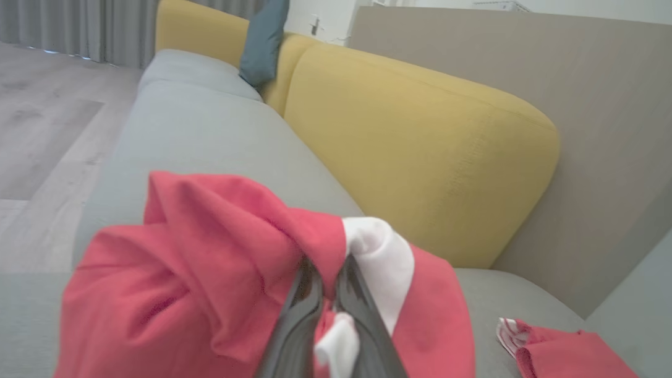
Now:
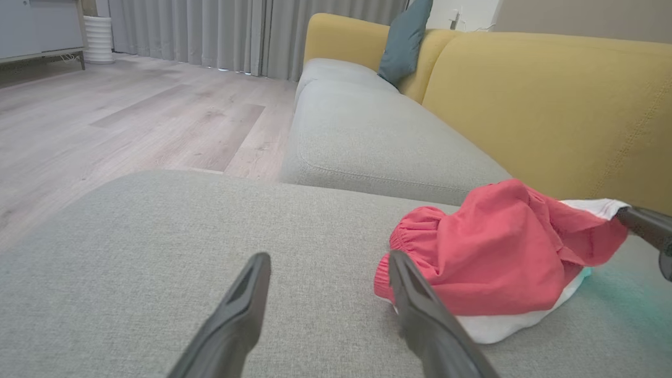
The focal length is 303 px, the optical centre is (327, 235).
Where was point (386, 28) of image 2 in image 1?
[246, 24]
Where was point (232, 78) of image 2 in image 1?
[63, 64]
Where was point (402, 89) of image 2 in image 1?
[264, 95]
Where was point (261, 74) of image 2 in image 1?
[104, 60]
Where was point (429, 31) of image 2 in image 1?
[288, 35]
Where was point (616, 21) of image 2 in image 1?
[447, 51]
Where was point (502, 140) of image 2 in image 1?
[353, 166]
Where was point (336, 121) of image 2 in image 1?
[160, 151]
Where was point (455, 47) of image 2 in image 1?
[310, 59]
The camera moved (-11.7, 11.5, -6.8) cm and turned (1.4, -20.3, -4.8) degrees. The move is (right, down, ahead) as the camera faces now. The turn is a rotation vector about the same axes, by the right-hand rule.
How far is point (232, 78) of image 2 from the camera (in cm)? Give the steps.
Same point in image 1: (63, 64)
Lens distortion: too large to triangulate
Estimated depth ≈ 289.9 cm
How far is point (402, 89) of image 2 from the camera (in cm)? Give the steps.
Same point in image 1: (264, 95)
Lens distortion: small
With the camera's turn undone = (264, 95) rotated by (-1.4, 20.3, 4.8) degrees = (384, 104)
Parallax in x = 384 − 402 = -18 px
Pixels from centre = 384 − 327 = 57 px
Depth = (focal length × move right − pixels from centre × move ahead) ÷ parallax = (303 × (-11.7) − 57 × (-6.8)) ÷ (-18) = (-3545.1 − (-387.6)) ÷ (-18) = -3157.5 ÷ (-18) = 175.4 cm
